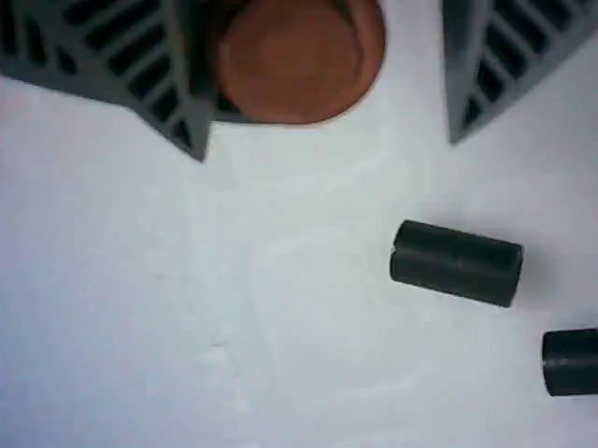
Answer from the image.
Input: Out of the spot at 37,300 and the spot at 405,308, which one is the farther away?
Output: the spot at 405,308
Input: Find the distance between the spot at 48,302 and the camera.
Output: 8.4 inches
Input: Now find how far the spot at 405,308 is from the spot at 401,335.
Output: 0.7 inches
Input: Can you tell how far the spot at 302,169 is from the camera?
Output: 10.2 inches
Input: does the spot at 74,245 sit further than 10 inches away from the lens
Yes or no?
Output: no
